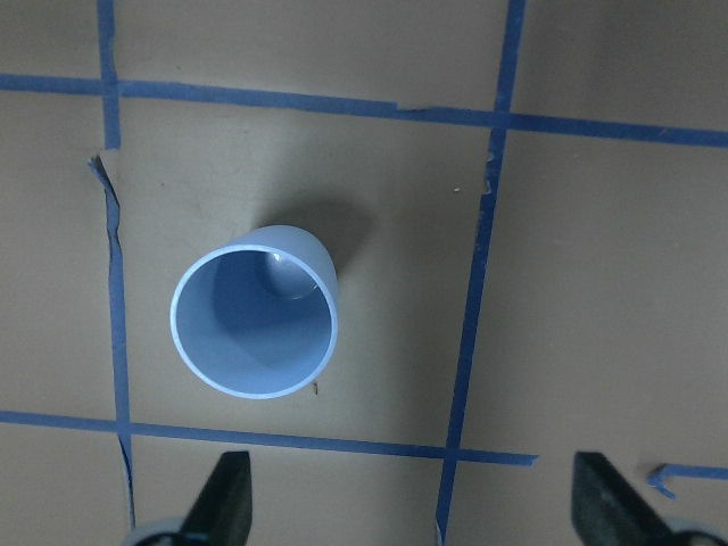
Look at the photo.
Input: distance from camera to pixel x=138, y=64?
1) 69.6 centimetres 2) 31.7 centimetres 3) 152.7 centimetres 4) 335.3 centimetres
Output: 2) 31.7 centimetres
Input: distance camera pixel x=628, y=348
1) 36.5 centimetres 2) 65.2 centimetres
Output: 1) 36.5 centimetres
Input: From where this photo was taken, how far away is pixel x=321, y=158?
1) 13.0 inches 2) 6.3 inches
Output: 1) 13.0 inches
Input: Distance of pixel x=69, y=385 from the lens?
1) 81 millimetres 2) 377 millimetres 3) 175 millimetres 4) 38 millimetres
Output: 2) 377 millimetres
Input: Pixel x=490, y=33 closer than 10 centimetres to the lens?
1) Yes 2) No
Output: 2) No
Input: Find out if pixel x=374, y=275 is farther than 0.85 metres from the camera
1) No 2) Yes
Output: 1) No
